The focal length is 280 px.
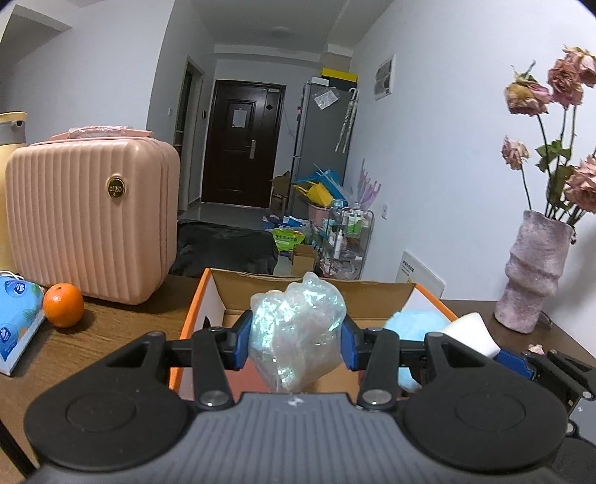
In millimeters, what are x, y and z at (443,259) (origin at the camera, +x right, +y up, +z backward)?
(633, -47, -1082)

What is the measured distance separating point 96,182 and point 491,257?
1063 mm

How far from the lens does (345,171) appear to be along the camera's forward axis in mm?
2832

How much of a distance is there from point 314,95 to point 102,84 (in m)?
2.19

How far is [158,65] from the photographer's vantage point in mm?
1922

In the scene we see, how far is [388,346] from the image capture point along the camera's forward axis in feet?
0.30

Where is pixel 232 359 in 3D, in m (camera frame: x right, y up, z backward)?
(-0.026, -0.045, -0.104)

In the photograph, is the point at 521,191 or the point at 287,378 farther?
the point at 521,191

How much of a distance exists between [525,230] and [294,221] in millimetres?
2477

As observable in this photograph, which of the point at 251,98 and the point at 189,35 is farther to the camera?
the point at 251,98

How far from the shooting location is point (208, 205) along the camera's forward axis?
14.730 ft

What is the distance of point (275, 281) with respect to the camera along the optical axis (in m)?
0.38

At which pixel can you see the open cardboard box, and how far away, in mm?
(209,294), 327 mm

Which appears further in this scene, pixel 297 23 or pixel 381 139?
pixel 297 23

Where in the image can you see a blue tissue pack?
[17, 320]

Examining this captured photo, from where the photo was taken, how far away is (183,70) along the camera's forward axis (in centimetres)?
257.2

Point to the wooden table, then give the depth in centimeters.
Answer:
(112, 335), 28.7 centimeters

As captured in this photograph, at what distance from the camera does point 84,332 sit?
0.893 feet

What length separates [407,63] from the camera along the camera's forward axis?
1.45 metres

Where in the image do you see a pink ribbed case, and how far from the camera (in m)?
(89, 216), 0.287 m

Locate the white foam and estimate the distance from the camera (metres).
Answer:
(473, 331), 0.135 metres

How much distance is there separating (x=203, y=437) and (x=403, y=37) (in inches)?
88.97
